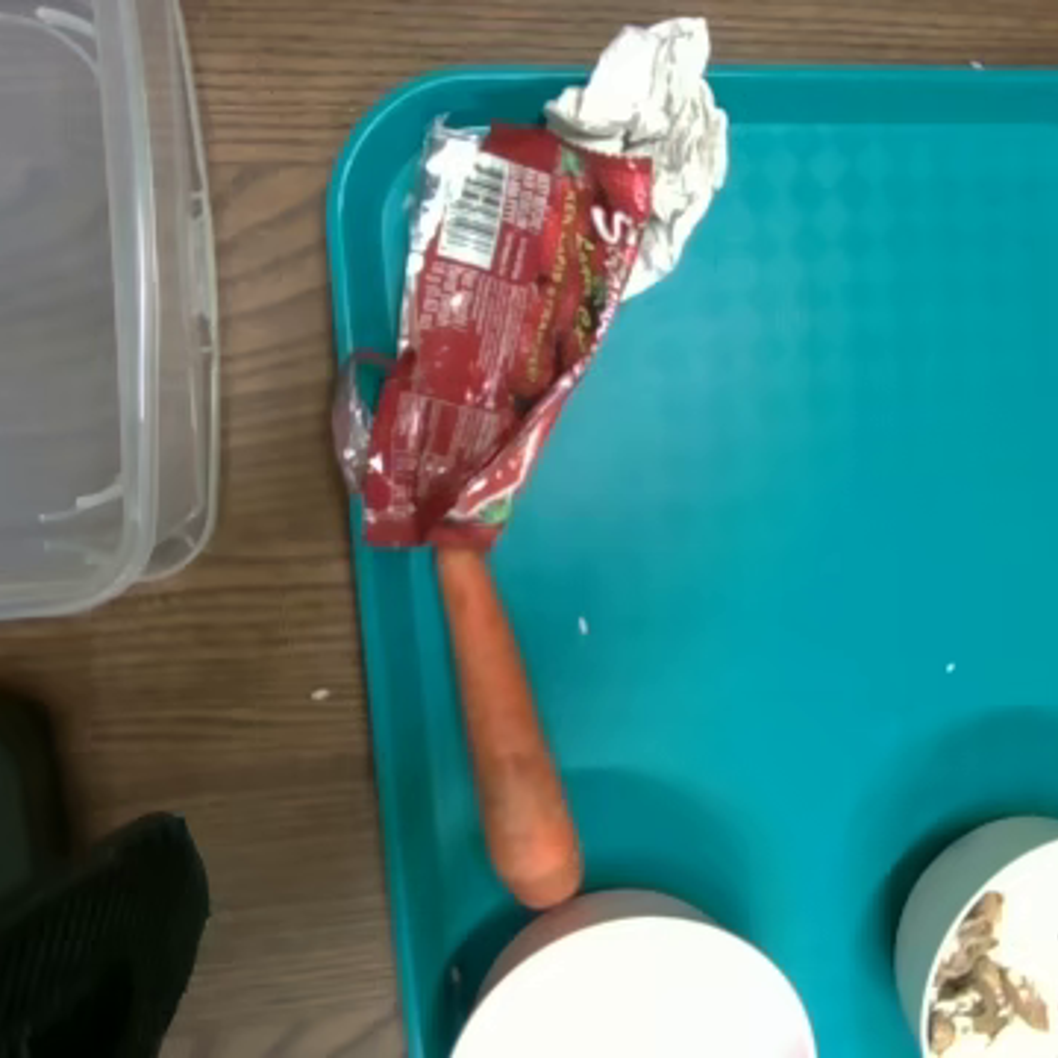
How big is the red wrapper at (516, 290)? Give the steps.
Actual size ≈ 13.0 cm
Edge pixels: (407, 545), (576, 151)
Size in pixels = √((576 − 407)² + (545 − 151)²) = 429 px
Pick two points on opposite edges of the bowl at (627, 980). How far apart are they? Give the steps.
Actual size ≈ 9.1 cm
Edge pixels: (489, 974), (780, 974)
Size in pixels = 780 − 489 = 291 px
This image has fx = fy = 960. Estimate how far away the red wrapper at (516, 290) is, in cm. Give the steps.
Distance from the camera = focal length × actual size ÷ size in pixels = 960 × 13.0 ÷ 429 = 29.1 cm
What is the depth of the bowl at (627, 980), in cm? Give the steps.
Distance from the camera = focal length × actual size ÷ size in pixels = 960 × 9.1 ÷ 291 = 30.0 cm
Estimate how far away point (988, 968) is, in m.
0.348
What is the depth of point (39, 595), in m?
0.205
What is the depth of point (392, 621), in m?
0.309
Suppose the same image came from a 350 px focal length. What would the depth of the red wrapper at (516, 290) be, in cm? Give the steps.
Distance from the camera = focal length × actual size ÷ size in pixels = 350 × 13.0 ÷ 429 = 10.6 cm
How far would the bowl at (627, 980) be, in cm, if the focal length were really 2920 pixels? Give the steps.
Distance from the camera = focal length × actual size ÷ size in pixels = 2920 × 9.1 ÷ 291 = 91.3 cm
